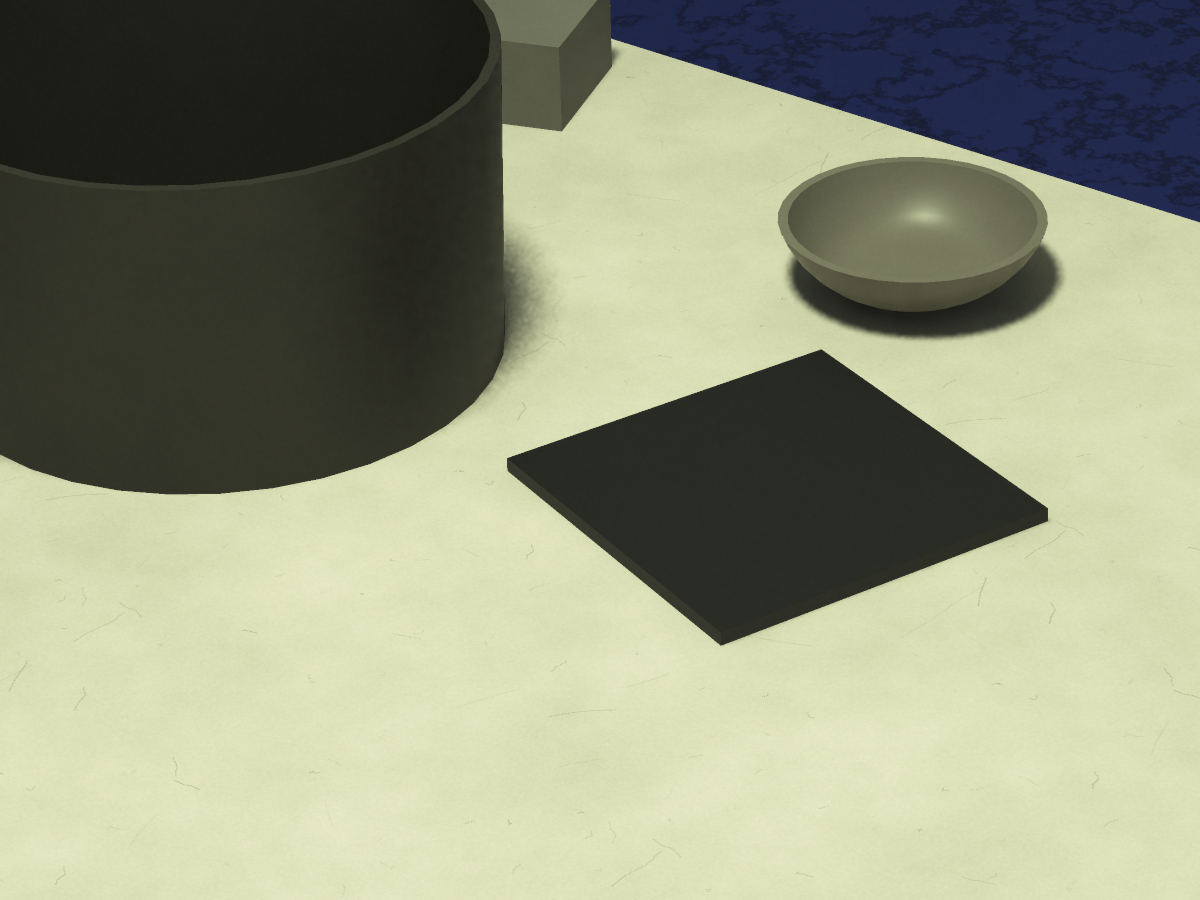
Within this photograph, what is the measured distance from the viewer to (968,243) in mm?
1224

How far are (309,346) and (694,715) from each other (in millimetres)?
161

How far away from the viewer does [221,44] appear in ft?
4.04

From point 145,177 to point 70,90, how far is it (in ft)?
0.13

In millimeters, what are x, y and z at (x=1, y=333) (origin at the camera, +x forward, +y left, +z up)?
(1116, 163, 32)

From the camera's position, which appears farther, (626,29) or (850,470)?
(626,29)

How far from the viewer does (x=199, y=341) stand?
1.10 meters

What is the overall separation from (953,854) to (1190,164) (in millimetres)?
2220

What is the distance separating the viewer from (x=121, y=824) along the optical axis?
0.99 meters

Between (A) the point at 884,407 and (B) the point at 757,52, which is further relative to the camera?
(B) the point at 757,52

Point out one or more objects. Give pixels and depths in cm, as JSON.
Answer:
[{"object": "bowl", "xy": [912, 231], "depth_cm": 123.2}]

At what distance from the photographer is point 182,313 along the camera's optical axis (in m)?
1.09

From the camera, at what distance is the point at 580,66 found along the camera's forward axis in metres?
1.31

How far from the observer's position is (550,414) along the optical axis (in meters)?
1.15

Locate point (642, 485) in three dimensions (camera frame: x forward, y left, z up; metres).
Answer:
(1.112, -0.012, -0.010)

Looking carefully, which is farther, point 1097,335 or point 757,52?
point 757,52

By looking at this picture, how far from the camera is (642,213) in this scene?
1257 mm
